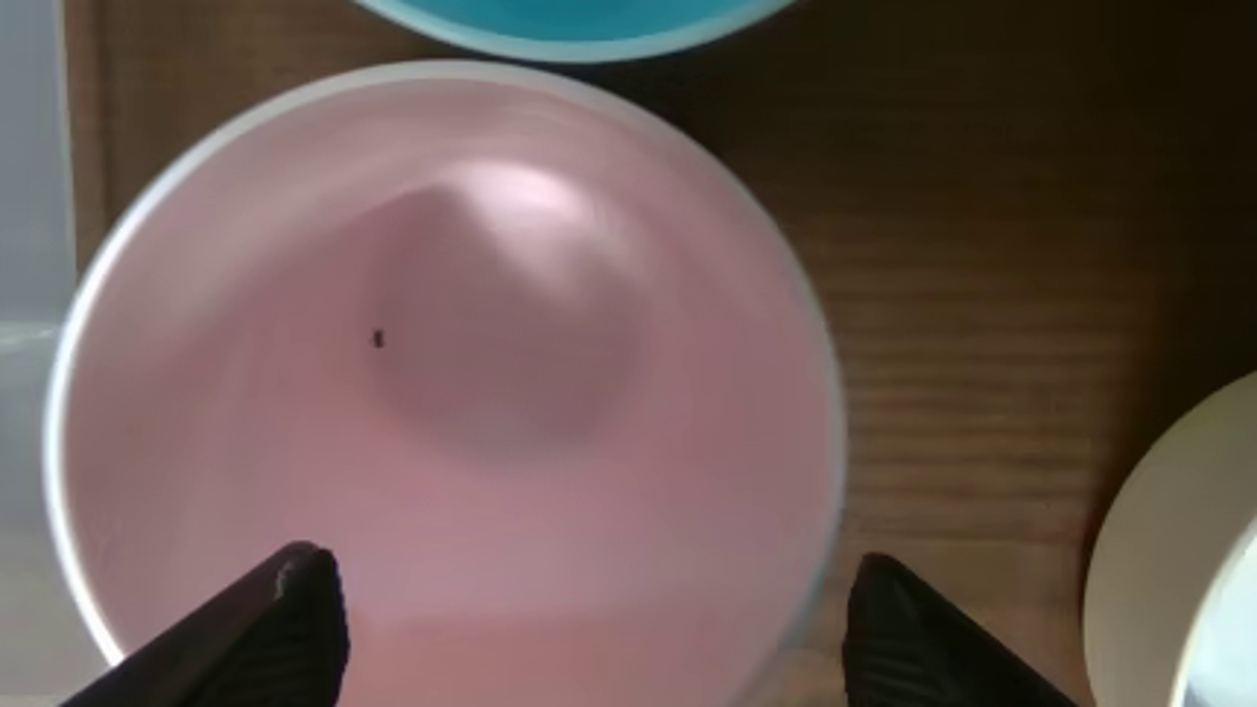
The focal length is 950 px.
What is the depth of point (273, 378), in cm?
13.4
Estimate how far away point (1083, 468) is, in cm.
17.8
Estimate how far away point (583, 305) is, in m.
0.167
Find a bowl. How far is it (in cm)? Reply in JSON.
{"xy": [445, 354], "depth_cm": 16.9}
